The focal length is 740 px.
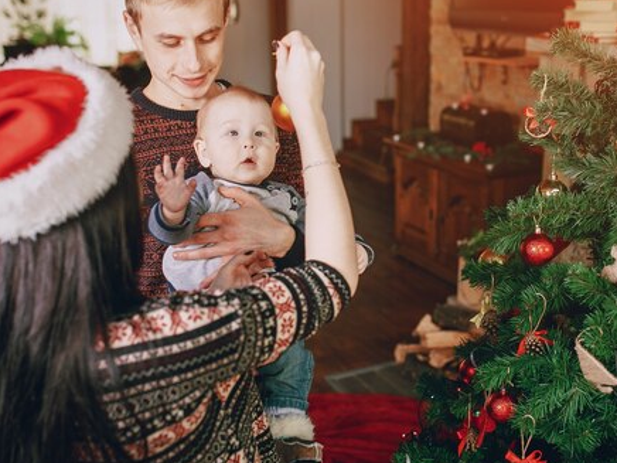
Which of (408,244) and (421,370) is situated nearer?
(421,370)

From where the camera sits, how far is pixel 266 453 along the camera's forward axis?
133cm

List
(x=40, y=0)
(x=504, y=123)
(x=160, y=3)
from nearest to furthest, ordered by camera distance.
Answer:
1. (x=160, y=3)
2. (x=504, y=123)
3. (x=40, y=0)

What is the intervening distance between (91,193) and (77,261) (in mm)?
88

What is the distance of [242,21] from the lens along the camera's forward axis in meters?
8.47

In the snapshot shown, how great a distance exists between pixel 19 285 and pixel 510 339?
1106 millimetres

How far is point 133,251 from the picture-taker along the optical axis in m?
1.00

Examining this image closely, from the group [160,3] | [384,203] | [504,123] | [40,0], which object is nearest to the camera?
[160,3]

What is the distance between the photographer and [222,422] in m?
1.10

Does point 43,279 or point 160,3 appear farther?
point 160,3

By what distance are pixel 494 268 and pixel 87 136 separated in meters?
1.09

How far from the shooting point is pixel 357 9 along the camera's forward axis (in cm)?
752

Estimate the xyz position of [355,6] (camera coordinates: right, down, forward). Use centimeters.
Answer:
(49, -230, 751)

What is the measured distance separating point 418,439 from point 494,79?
3.22 meters

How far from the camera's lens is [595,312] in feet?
4.82

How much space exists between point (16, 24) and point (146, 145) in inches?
365

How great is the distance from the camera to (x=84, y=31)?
10.9m

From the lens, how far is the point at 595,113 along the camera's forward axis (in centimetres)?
150

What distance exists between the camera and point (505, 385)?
1.68 metres

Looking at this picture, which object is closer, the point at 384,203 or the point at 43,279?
the point at 43,279

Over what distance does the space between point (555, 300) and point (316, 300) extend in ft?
2.46

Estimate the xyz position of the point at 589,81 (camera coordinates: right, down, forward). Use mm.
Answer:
(1167, -624, 3015)

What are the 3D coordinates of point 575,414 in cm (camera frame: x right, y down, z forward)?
(54, 37, 148)
